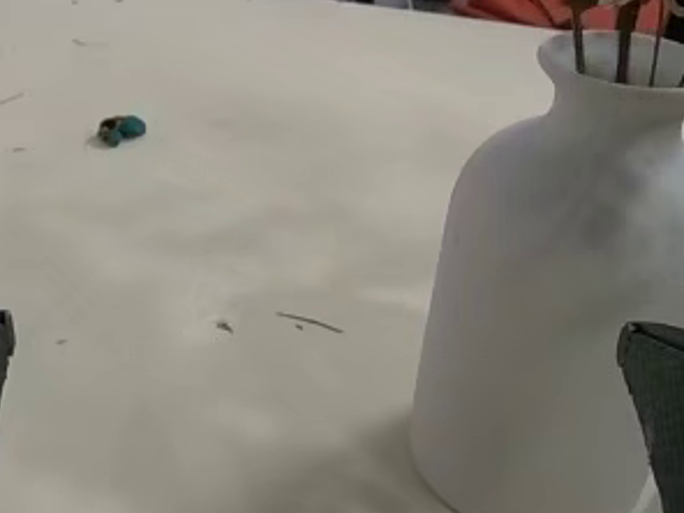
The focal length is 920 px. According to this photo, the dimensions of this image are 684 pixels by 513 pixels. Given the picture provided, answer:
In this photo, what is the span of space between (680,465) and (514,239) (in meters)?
0.156

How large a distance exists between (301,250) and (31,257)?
0.402 ft

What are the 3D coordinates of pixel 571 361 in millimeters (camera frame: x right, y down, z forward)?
(60, 28, 247)

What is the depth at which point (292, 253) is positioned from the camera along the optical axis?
1.377 feet

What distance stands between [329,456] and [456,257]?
8.5 cm

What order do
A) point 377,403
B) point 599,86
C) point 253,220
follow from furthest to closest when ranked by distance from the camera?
point 253,220
point 377,403
point 599,86

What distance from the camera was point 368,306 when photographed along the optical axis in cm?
38.4

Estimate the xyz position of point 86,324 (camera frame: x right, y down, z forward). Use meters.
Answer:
(-0.102, 0.027, 0.357)

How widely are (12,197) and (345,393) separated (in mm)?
216

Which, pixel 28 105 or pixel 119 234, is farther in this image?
pixel 28 105

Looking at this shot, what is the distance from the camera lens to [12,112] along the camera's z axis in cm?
53.8

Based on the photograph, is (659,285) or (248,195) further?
(248,195)

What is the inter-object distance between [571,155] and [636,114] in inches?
0.73

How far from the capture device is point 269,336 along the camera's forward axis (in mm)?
359

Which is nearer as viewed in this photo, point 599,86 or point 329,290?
point 599,86

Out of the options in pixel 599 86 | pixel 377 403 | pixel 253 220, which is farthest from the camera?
pixel 253 220

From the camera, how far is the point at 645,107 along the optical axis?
231mm

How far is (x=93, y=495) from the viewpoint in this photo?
0.279m

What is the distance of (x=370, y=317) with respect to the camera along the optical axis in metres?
0.375

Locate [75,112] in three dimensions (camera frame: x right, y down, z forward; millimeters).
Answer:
(-163, -88, 546)

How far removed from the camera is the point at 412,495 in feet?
0.958

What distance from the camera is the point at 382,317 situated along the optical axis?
0.376 metres

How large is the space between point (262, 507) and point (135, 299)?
0.128 m
